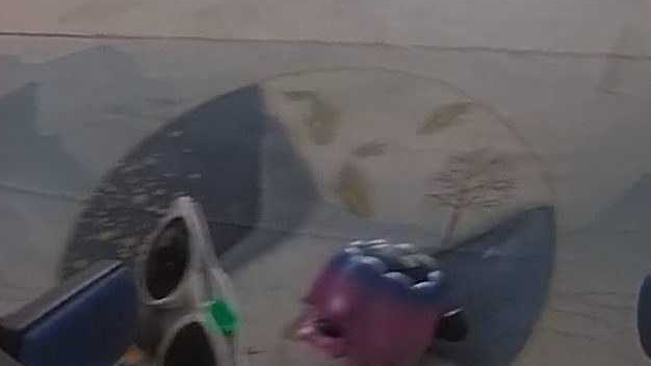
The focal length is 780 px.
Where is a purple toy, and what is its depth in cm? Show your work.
Location: (375, 302)
Opposite edges: (320, 272), (435, 336)
Apparent size = √((435 − 320)² + (336 − 272)²) = 132 px
Actual size ≈ 4.9 cm
Distance = focal length × actual size / apparent size = 780 × 4.9 / 132 = 29.0 cm
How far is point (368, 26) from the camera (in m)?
0.483
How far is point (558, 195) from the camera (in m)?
0.358
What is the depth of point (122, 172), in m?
0.415
